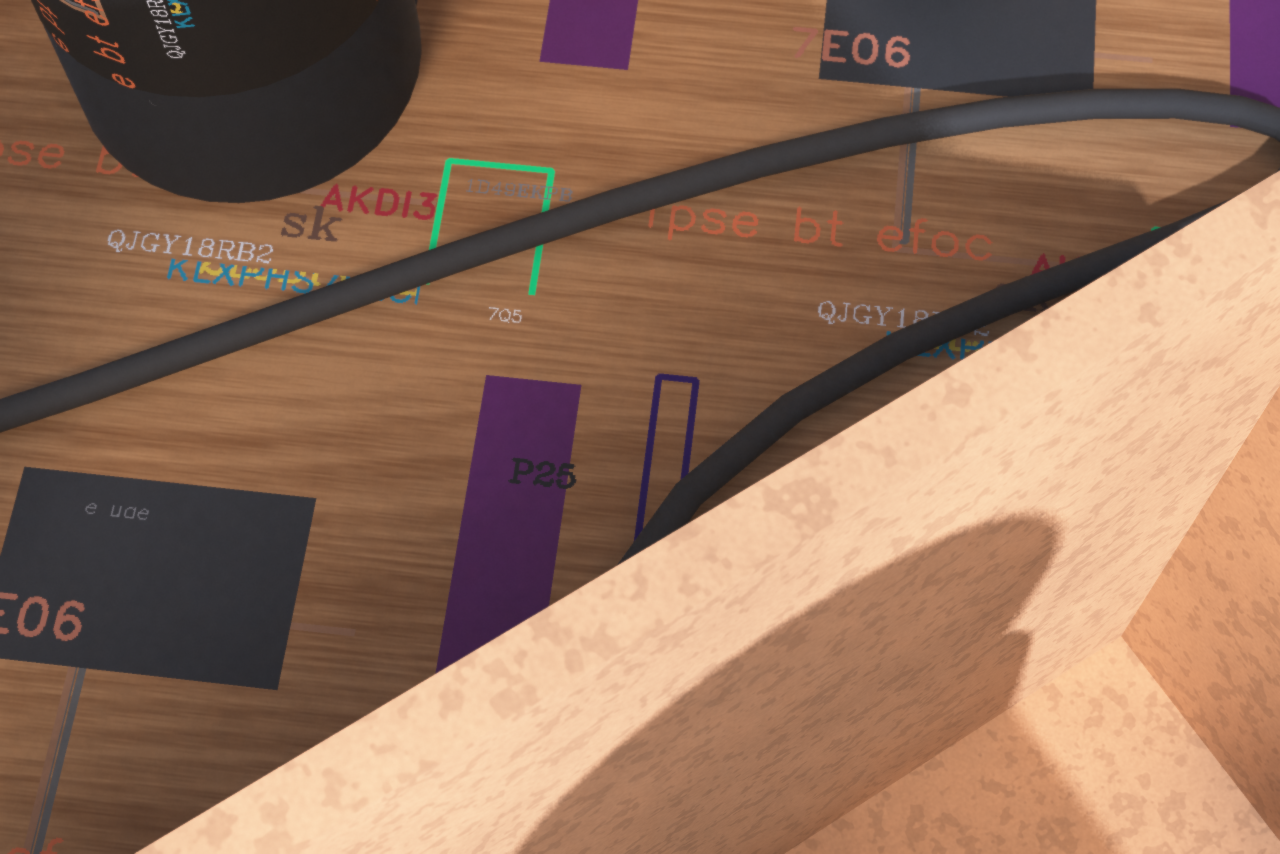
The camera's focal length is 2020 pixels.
**Question:** What is the distance between the camera and point (1010, 599)?
1: 30 cm
2: 140 cm
3: 65 cm
4: 304 cm
**Answer:** 1

**Question:** Need depth of point (903, 725) from the camera.
1: 33 cm
2: 60 cm
3: 195 cm
4: 108 cm
**Answer:** 1

**Question:** How far apart are point (630, 621) and point (705, 486) in real space, point to point?
1: 19 cm
2: 9 cm
**Answer:** 1

